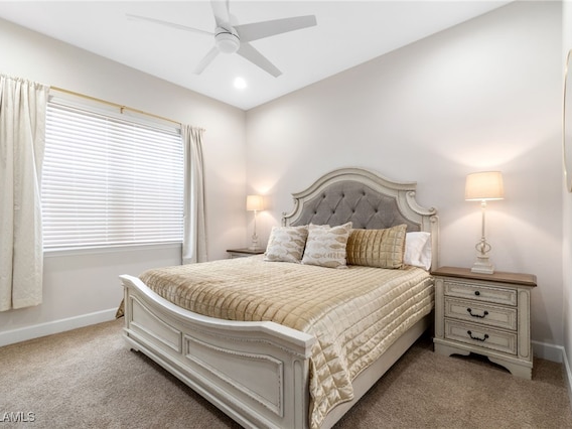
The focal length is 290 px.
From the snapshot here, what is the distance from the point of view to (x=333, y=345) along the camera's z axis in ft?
4.35

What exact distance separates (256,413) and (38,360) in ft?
6.71

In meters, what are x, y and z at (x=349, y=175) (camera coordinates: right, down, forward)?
(0.74, -0.45, 3.36)

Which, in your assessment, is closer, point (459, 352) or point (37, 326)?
point (459, 352)

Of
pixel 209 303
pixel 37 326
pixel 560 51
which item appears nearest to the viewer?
pixel 209 303

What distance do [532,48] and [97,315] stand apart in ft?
15.7

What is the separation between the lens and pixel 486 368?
212 cm

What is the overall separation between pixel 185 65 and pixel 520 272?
12.9 ft

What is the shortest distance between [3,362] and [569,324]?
4073 mm

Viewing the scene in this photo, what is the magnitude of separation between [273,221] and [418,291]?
2.40m

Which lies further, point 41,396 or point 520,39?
point 520,39

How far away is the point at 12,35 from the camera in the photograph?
266 centimetres

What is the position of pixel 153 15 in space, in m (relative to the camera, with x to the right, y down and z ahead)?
(-1.17, -1.76, 2.58)

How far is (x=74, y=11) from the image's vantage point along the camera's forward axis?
2521 mm

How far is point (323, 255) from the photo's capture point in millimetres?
2662

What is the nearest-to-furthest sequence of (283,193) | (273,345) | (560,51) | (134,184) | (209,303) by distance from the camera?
(273,345) → (209,303) → (560,51) → (134,184) → (283,193)

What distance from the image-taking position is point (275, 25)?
6.45ft

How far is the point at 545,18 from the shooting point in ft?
7.53

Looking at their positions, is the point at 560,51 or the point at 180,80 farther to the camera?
the point at 180,80

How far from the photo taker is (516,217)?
2.40m

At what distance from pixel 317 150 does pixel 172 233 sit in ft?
7.16

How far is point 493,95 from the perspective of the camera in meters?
2.51

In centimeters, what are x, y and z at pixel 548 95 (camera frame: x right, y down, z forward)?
(206, -94, 227)
